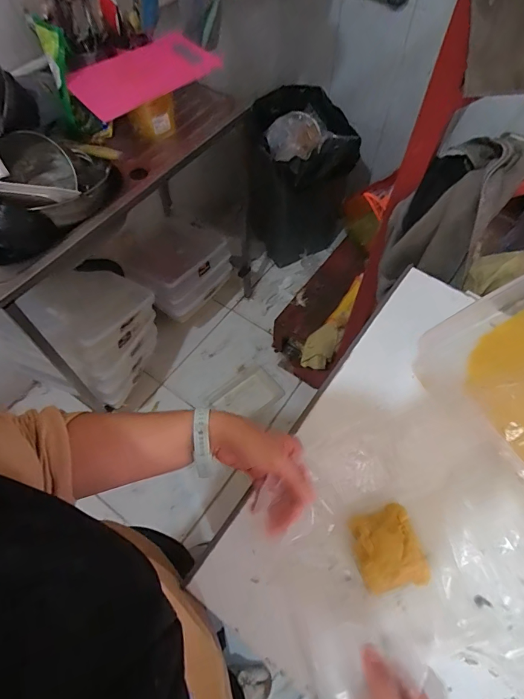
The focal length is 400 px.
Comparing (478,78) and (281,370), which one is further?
(281,370)

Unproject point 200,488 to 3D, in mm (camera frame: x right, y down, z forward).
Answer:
(-190, 427, 1221)

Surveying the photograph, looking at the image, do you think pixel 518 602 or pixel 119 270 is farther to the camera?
pixel 119 270

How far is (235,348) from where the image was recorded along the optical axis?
1.50m

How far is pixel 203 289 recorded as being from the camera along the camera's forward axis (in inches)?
51.31

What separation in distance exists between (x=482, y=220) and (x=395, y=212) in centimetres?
13.2

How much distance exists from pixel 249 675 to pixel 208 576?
80.2cm

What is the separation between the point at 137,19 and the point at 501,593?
1.12 meters

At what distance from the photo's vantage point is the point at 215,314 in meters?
1.60

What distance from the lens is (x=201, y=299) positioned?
132.8 cm

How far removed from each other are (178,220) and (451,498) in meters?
1.23

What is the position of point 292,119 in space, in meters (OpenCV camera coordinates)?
(0.098, -0.738, 1.273)

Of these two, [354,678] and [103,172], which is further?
[103,172]

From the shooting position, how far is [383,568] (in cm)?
38.6

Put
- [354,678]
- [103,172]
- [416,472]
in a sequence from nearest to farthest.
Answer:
[354,678] → [416,472] → [103,172]

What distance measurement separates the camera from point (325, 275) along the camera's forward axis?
1420 millimetres

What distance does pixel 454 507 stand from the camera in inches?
16.80

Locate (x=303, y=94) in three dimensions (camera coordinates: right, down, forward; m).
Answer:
(0.145, -0.884, 1.377)

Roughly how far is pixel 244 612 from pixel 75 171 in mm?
815

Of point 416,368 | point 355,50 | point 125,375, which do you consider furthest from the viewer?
point 355,50

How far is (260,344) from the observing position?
59.25 inches

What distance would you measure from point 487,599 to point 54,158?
0.96m

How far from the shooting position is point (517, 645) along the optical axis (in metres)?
0.39
